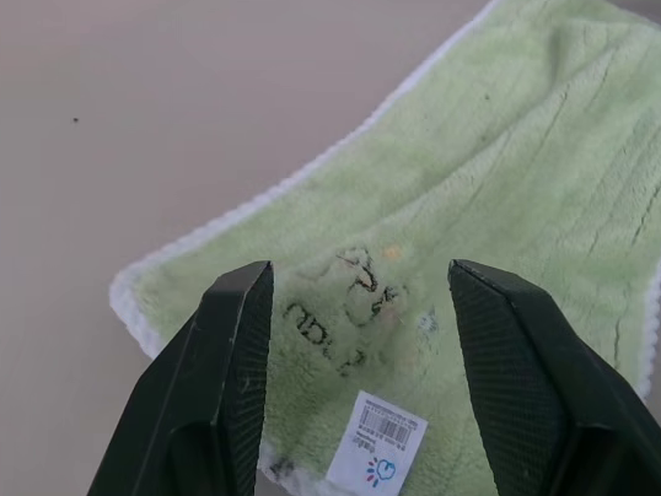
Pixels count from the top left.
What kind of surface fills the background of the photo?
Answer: It is a plain, smooth, greyish-beige surface.
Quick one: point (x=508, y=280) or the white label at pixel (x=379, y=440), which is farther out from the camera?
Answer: white label at pixel (x=379, y=440)
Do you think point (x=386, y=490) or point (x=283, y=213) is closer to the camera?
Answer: point (x=386, y=490)
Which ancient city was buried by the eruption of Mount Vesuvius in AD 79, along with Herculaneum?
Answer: Pompeii
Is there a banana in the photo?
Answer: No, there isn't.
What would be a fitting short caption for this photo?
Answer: Gripper above a green towel
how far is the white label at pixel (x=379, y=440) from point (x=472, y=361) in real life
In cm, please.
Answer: 5.4
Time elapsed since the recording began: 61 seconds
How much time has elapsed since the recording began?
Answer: 61 seconds
